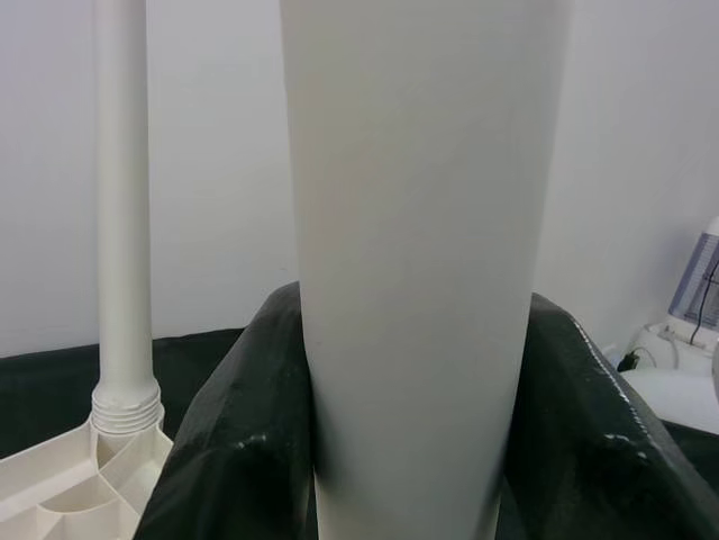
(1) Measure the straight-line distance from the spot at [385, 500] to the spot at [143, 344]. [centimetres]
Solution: 34.2 cm
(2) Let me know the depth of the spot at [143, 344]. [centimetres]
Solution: 35.9 cm
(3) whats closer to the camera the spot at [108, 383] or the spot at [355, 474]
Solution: the spot at [355, 474]
